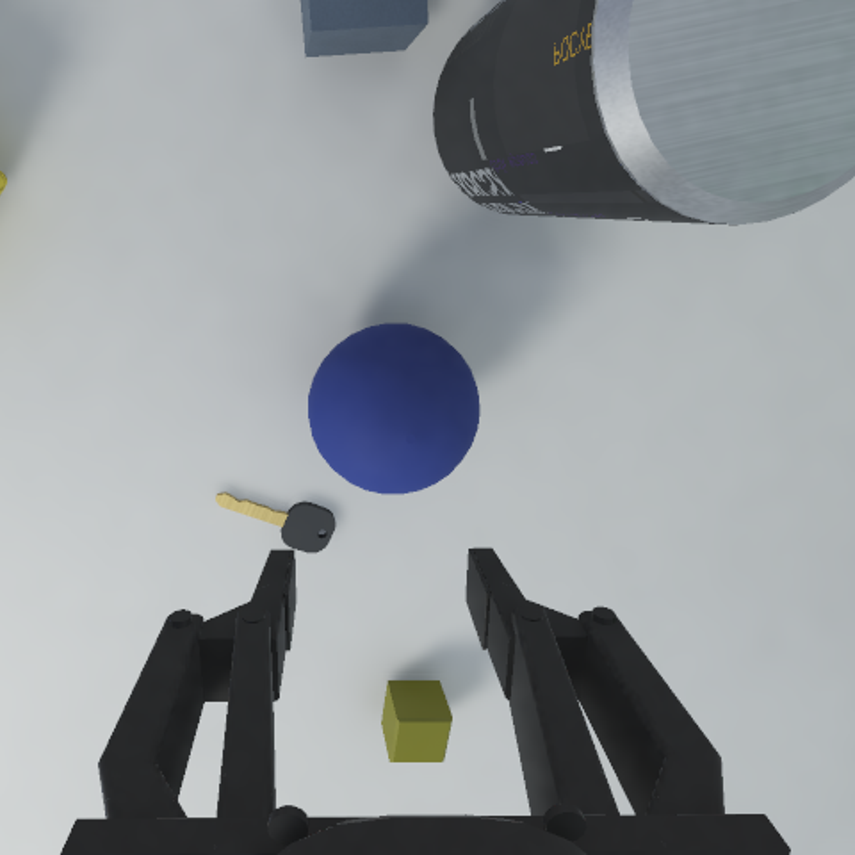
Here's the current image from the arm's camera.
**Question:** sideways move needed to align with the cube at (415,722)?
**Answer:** Should be 0.9 in to the right.

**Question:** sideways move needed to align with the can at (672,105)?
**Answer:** Should be 1.8 in to the right.

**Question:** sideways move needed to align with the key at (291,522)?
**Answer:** Should be 1.2 in to the left.

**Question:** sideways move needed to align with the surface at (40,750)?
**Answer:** Should be 5.9 in to the left.

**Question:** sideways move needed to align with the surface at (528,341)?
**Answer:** Should be 2.5 in to the right.

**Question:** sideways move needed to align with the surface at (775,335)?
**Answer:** Should be 6.6 in to the right.

